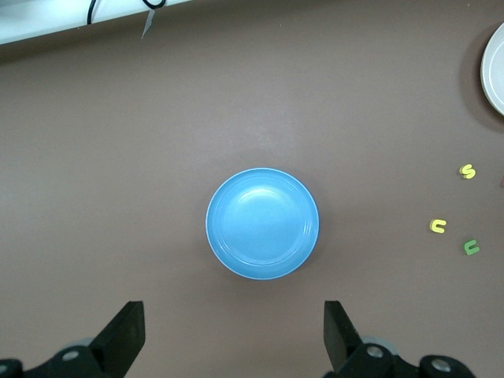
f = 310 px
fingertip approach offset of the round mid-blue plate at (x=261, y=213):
15.3in
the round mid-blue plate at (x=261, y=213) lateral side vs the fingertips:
right
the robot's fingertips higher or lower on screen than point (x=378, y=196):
lower
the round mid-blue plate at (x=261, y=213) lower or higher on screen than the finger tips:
higher
